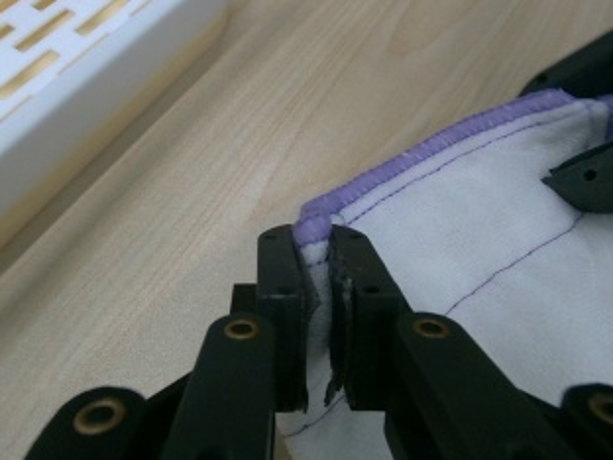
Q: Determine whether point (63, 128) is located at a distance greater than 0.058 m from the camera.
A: Yes
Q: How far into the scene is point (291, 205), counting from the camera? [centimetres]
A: Roughly 12.6 cm.
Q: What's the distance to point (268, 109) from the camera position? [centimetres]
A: 13.9 cm from the camera.
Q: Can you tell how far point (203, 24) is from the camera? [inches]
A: It's about 5.3 in away.
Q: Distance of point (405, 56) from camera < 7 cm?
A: No
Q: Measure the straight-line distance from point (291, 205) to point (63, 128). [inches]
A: I'd say 2.5 in.
